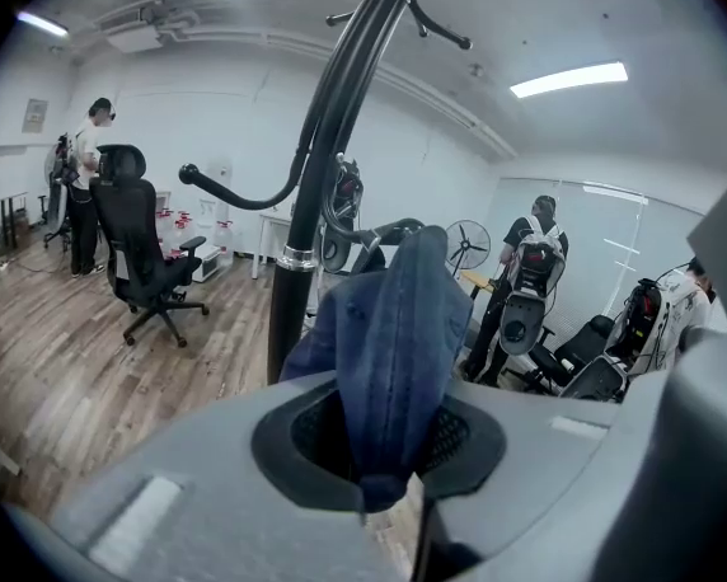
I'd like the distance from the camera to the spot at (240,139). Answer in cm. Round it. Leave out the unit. 182
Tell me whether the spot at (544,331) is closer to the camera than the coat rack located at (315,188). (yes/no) no
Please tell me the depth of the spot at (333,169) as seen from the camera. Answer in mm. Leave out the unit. 179
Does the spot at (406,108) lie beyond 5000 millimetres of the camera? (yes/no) no
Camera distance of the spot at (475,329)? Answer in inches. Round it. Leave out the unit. 96
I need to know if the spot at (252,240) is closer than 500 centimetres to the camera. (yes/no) yes
